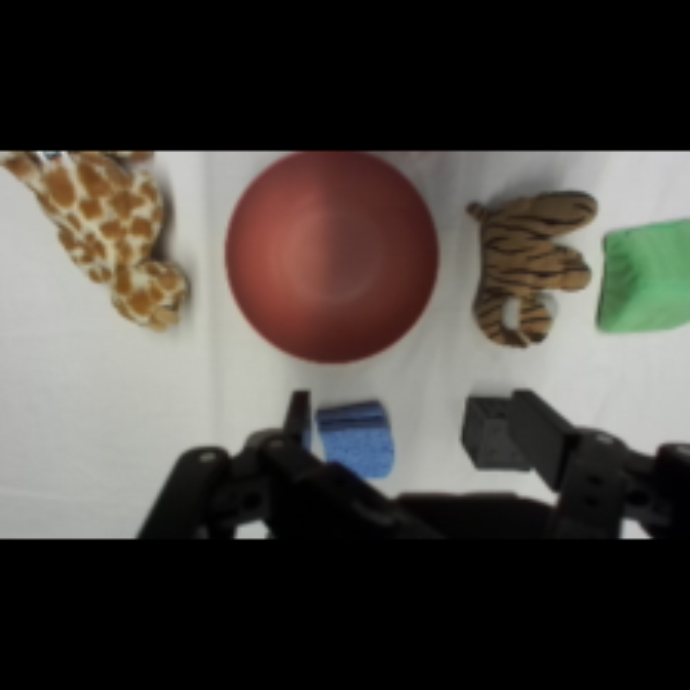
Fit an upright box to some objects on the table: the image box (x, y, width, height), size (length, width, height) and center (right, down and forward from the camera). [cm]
1. tiger plush toy: [468, 191, 130, 157], [12.4, 7.7, 7.6], [15.8, -6.4, 33.0] cm
2. red bowl: [228, 151, 212, 212], [17.4, 17.3, 5.3], [-1.1, -7.7, 34.3] cm

